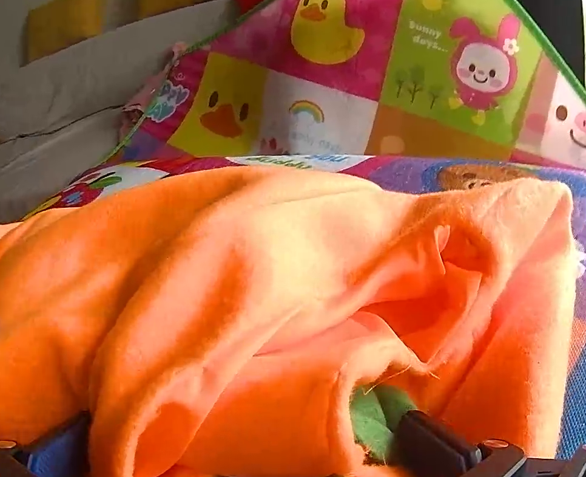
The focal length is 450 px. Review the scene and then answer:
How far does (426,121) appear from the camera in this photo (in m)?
0.58

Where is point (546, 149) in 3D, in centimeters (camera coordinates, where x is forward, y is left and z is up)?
(52.2, -33.3, 12.7)

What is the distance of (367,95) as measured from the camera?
596 mm

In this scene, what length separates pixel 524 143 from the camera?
0.54 meters

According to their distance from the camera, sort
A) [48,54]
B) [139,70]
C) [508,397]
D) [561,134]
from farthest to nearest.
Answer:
[48,54]
[139,70]
[561,134]
[508,397]

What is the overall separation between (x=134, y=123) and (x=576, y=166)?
85.2 cm

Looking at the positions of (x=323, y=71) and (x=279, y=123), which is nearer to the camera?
(x=323, y=71)

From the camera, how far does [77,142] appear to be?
40.41 inches

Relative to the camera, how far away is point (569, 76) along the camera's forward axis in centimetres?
50.0

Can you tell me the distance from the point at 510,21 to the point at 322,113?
0.30 m

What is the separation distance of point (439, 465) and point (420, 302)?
52 millimetres

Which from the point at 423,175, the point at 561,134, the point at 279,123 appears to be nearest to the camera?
the point at 423,175

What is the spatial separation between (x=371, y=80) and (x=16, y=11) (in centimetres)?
178.5

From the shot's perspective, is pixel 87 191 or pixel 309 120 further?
pixel 309 120

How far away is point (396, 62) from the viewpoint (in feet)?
1.84

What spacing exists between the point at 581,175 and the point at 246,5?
1065 millimetres

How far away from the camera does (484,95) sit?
0.55 meters

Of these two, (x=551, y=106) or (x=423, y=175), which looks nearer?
(x=423, y=175)

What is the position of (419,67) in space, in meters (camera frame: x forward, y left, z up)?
(0.554, -0.168, 0.229)

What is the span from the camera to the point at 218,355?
0.354 ft

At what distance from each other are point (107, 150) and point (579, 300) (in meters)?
0.93

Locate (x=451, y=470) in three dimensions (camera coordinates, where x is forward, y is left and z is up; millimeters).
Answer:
(88, -37, -50)

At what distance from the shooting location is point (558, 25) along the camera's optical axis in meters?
0.90
